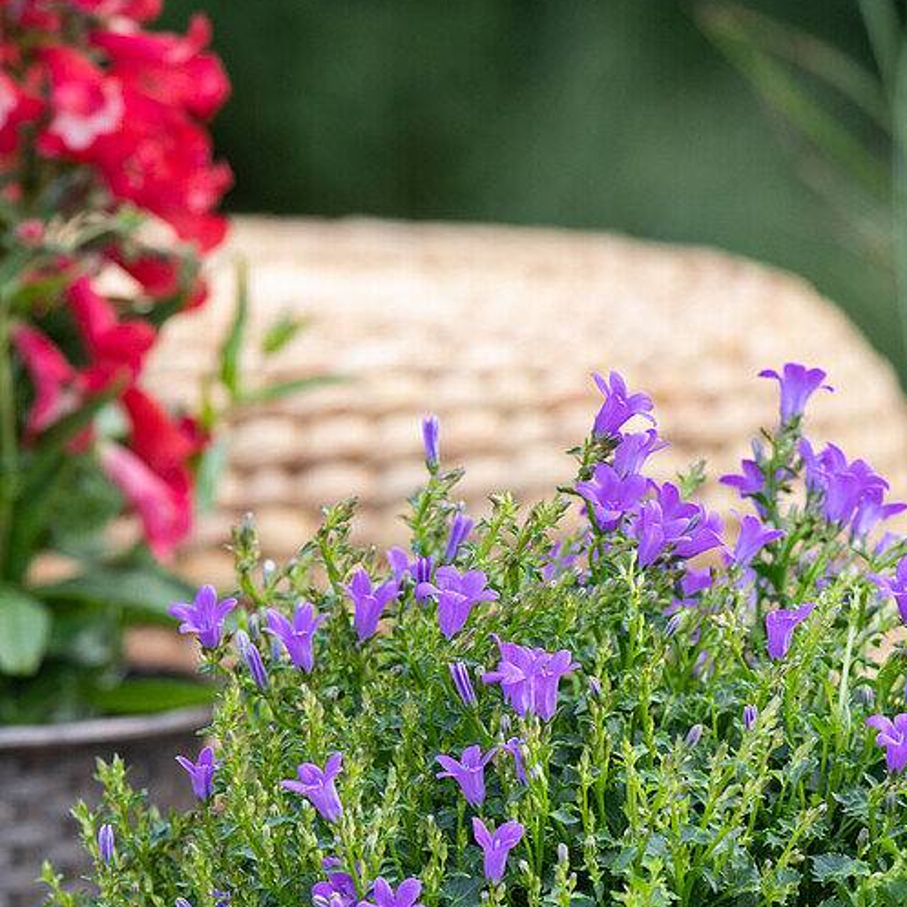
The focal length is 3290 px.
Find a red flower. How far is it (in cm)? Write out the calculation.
Position in the image: (152, 499)
Opposite edges: (112, 444), (181, 541)
Apparent size = √((181 − 112)² + (541 − 444)²) = 119 px
Actual size ≈ 3.0 cm
Distance from the camera = focal length × actual size / apparent size = 3290 × 3.0 / 119 = 82.9 cm
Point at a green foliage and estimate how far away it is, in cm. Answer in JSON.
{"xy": [663, 840], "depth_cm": 58.7}
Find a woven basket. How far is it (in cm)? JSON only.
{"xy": [506, 435], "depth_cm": 94.9}
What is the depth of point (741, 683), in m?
0.616
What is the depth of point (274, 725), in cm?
62.7
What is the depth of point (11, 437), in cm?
80.0
